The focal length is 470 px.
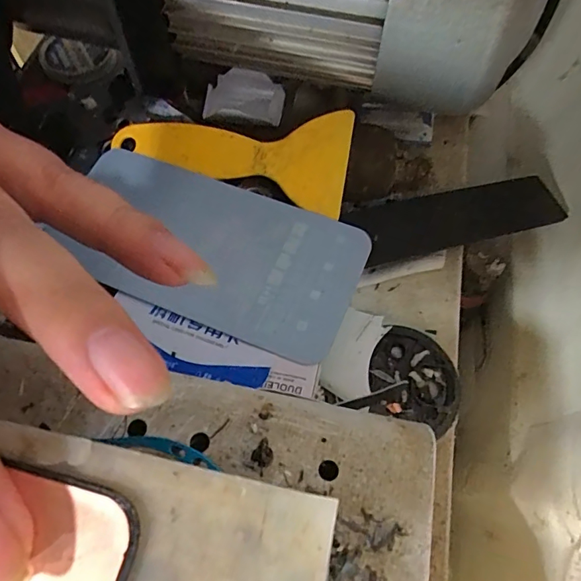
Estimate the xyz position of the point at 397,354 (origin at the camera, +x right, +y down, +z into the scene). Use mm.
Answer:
(53, 32, 231)

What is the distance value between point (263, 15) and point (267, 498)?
212mm

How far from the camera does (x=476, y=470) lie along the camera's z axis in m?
0.31

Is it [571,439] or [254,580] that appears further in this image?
[571,439]

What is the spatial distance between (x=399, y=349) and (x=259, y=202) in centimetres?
10.4

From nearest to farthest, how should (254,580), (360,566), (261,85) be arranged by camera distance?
1. (254,580)
2. (360,566)
3. (261,85)

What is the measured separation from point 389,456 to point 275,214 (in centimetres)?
14.1

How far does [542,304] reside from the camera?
0.29m

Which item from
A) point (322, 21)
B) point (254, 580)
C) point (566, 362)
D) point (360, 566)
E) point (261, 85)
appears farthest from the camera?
point (261, 85)

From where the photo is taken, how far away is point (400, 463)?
0.14m

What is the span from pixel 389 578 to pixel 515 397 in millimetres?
200

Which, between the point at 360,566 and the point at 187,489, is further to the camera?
the point at 360,566

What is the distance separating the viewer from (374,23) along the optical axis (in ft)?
0.68

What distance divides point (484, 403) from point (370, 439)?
223mm

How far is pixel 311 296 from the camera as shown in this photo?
222 mm

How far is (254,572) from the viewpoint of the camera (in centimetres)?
8.0

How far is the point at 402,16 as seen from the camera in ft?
0.64

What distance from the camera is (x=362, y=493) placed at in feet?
0.44

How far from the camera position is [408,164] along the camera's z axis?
0.25 meters

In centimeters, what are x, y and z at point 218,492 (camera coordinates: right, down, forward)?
(-1.3, 3.7, 8.5)

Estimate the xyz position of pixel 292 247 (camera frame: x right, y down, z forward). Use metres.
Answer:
(0.001, -0.021, 0.232)

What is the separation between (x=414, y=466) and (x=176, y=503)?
8.1 cm

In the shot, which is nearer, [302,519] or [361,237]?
[302,519]
